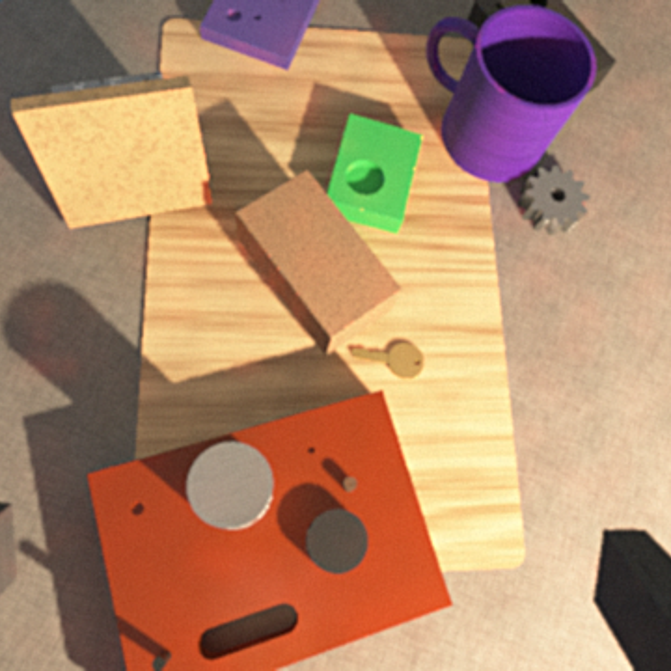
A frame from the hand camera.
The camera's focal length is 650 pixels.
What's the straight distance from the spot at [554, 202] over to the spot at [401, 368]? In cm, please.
18
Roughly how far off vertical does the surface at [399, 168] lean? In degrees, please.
90
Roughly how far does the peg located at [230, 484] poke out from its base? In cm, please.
5
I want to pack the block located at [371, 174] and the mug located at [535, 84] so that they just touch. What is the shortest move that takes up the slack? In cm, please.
2
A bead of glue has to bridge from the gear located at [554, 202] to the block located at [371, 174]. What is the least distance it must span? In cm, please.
9
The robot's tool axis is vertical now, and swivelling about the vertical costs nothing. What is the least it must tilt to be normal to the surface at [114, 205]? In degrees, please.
78
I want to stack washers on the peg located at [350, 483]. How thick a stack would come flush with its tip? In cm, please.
1
